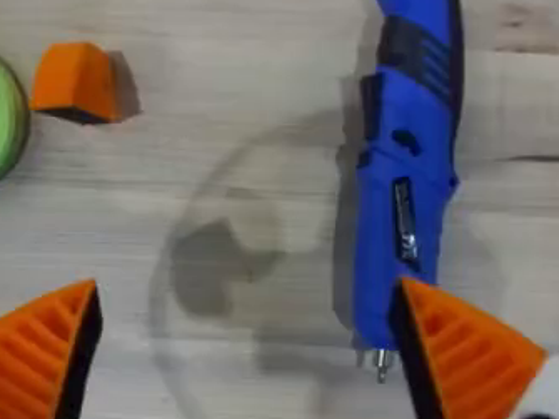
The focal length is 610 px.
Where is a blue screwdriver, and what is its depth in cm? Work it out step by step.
Pixel: (412, 92)
Edges: (357, 177), (457, 181)
Apparent span = sqrt((457 - 357)^2 + (181 - 177)^2) = 100 px
Physical span ≈ 5.4 cm
Distance from the camera = focal length * physical span / apparent span = 610 * 5.4 / 100 = 32.9 cm
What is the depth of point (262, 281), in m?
0.37
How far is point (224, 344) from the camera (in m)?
0.38
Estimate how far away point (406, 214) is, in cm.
32.1
